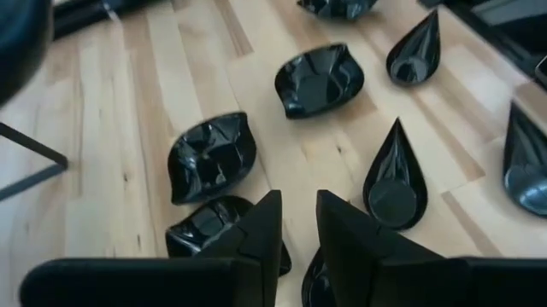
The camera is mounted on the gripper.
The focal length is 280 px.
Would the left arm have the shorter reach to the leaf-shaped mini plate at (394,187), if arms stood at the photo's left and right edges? No
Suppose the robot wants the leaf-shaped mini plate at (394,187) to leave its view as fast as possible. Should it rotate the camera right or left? Left
